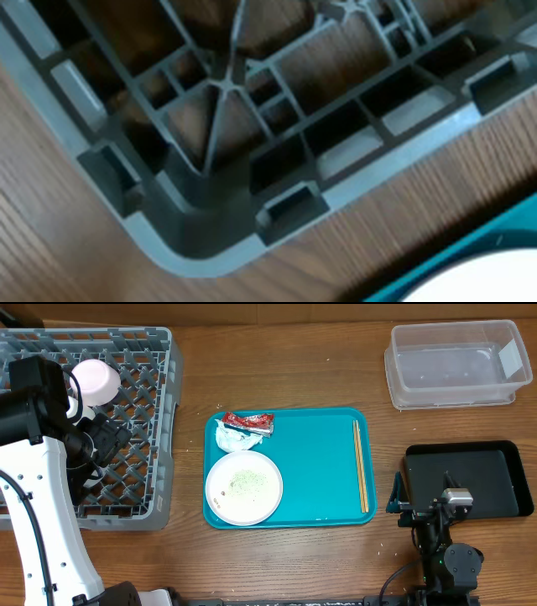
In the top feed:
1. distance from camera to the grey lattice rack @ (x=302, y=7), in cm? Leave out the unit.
32.4
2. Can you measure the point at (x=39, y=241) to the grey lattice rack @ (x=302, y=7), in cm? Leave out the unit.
18.9
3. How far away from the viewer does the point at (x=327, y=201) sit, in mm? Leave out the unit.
250
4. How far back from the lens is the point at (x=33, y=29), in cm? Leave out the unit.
25.6
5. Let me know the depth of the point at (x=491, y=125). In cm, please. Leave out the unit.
35.1
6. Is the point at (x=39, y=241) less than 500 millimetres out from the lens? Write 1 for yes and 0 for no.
1
